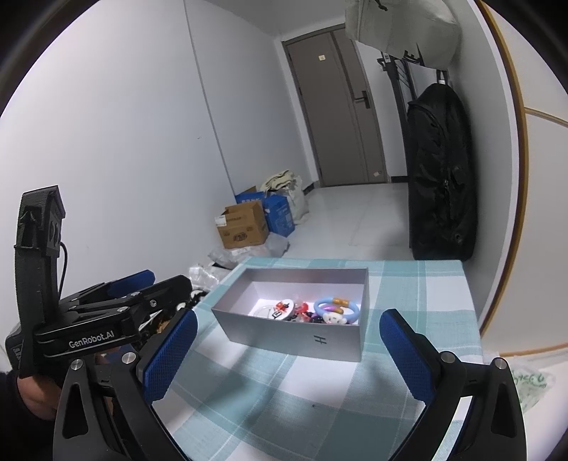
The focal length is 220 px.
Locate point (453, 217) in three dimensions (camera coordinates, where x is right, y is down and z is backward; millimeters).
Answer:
(338, -60, -355)

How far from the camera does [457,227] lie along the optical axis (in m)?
0.357

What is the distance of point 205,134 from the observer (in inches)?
46.67

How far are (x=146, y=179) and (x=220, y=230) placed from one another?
52.7cm

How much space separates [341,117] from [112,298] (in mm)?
2530

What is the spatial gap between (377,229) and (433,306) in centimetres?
118.9

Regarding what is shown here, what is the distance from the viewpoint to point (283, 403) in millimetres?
179

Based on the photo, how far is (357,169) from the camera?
91.30 inches

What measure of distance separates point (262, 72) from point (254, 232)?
167.3 cm

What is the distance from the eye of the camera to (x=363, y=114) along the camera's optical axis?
1.945 metres

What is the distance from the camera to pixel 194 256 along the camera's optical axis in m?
1.177

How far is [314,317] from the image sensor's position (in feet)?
0.832

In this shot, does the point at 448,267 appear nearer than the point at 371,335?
No

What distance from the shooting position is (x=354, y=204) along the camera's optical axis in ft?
6.018

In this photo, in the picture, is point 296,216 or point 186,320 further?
point 296,216

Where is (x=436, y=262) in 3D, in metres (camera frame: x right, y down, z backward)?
(0.244, 0.027, -0.305)

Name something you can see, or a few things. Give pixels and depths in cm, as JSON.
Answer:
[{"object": "box", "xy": [305, 336], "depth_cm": 20.9}]

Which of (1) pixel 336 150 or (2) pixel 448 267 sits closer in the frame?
(2) pixel 448 267
